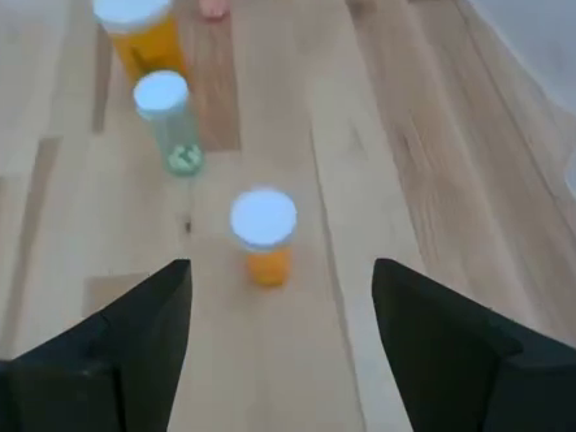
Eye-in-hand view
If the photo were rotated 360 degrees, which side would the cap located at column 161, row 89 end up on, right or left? left
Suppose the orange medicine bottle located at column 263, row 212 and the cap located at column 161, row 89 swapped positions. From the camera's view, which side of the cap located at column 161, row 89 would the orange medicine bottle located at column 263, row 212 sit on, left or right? left
